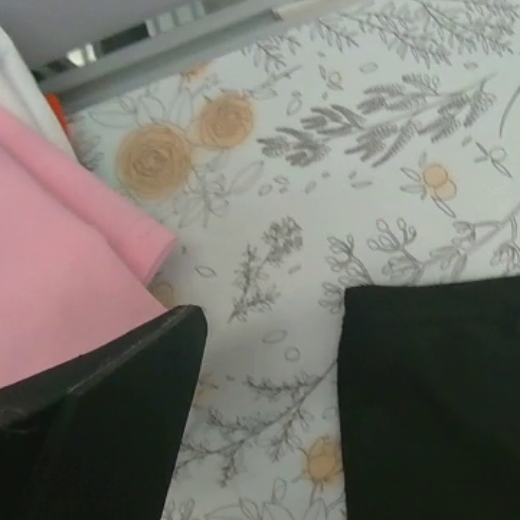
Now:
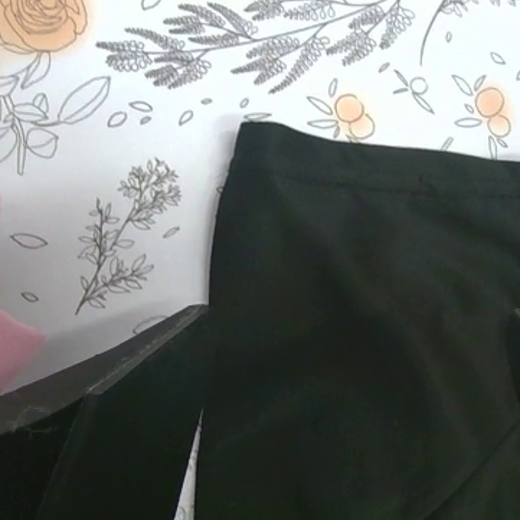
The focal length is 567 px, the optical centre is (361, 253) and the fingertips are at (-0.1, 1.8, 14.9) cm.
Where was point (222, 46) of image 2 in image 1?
[339, 135]
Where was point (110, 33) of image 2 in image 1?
[266, 132]
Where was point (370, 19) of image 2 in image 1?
[457, 104]
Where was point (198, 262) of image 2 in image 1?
[313, 293]
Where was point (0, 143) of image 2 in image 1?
[195, 207]
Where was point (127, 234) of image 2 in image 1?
[265, 269]
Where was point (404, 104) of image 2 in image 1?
[483, 170]
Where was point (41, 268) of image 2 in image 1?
[210, 290]
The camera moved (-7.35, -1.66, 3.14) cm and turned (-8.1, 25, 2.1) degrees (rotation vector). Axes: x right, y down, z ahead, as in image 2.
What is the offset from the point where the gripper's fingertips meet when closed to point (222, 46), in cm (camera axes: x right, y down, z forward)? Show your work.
Match in image 1: (339, 135)
Lens distortion: small
Without the rotation = (339, 135) rotated by (8.1, -25, -2.1) degrees = (54, 32)
Shift in x = 54 − 222 = -168 px
Pixels from centre = 54 − 361 = -307 px
Depth = (focal length × move right − pixels from centre × move ahead) ÷ shift = (567 × (-7.35) − (-307) × 3.14) ÷ (-168) = (-4167.45 − (-963.98)) ÷ (-168) = -3203.47 ÷ (-168) = 19.1 cm
Right of the camera = (x − centre x) × depth ÷ focal length = (222 − 361) × 19.1 ÷ 567 = -4.7 cm
Down from the camera = (y − centre y) × depth ÷ focal length = (46 − 253) × 19.1 ÷ 567 = -7.0 cm
Offset = (right, down, depth) − fingertips = (-4.7, -7.0, 19.1) − (-0.1, 1.8, 14.9) = (-4.6, -8.8, 4.2) cm
Would the fingertips close on that exact spot? no
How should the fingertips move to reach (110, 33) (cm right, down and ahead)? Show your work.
Match in image 1: (266, 132)
Lens distortion: small
Without the rotation = (266, 132) rotated by (8.1, -25, -2.1) degrees = (-50, 19)
Shift in x = -50 − 110 = -160 px
Pixels from centre = -50 − 361 = -411 px
Depth = (focal length × move right − pixels from centre × move ahead) ÷ shift = (567 × (-7.35) − (-411) × 3.14) ÷ (-160) = (-4167.45 − (-1290.54)) ÷ (-160) = -2876.91 ÷ (-160) = 18.0 cm
Right of the camera = (x − centre x) × depth ÷ focal length = (110 − 361) × 18.0 ÷ 567 = -8.0 cm
Down from the camera = (y − centre y) × depth ÷ focal length = (33 − 253) × 18.0 ÷ 567 = -7.0 cm
Offset = (right, down, depth) − fingertips = (-8.0, -7.0, 18.0) − (-0.1, 1.8, 14.9) = (-7.9, -8.8, 3.1) cm
Would the fingertips close on that exact spot? no
